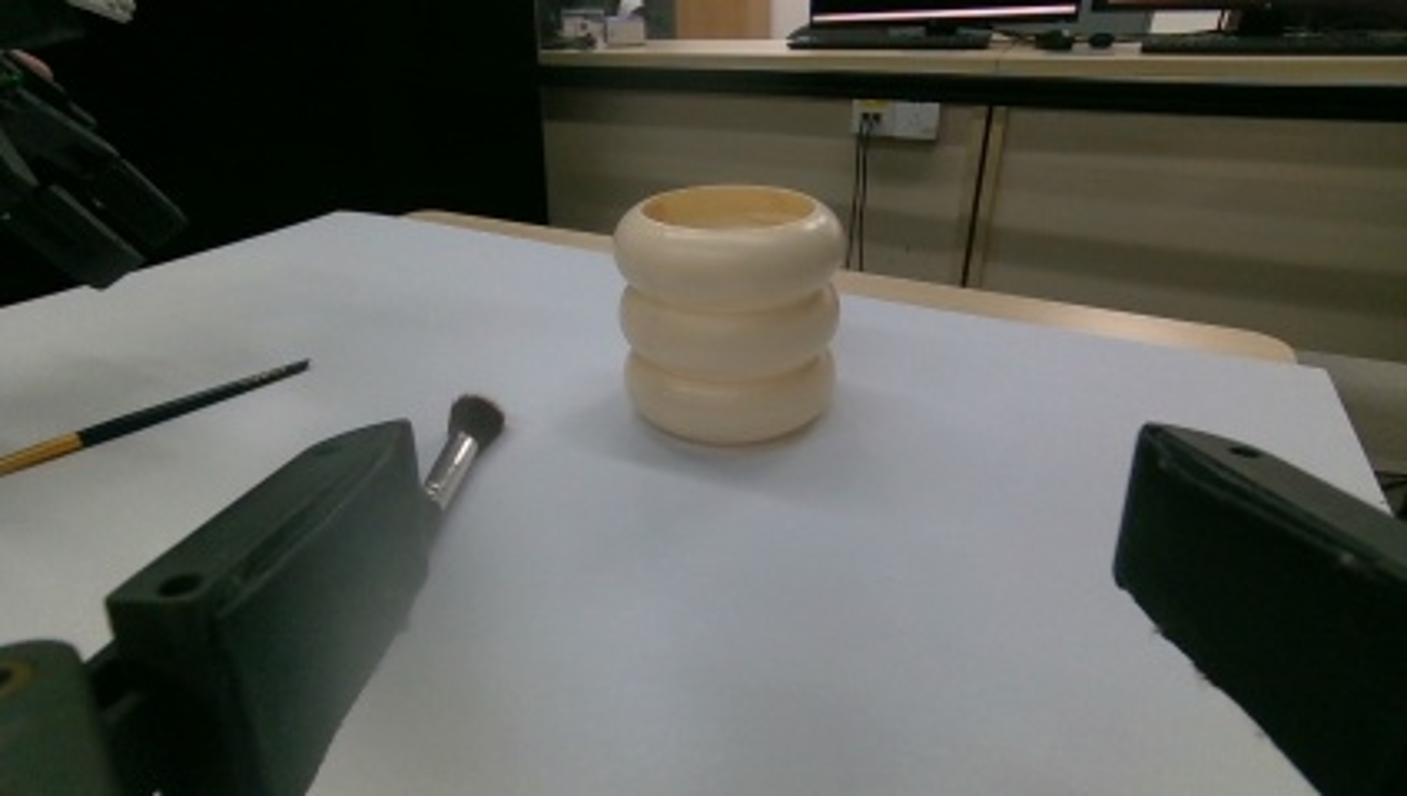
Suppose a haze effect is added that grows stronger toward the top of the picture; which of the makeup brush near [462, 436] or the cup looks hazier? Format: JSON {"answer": "the cup"}
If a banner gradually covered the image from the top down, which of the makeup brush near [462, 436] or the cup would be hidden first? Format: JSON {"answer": "the cup"}
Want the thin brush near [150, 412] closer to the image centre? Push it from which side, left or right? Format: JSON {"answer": "left"}
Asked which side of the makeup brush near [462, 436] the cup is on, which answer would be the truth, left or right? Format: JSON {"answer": "right"}
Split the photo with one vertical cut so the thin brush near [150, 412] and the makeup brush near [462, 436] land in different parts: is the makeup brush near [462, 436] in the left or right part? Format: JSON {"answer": "right"}
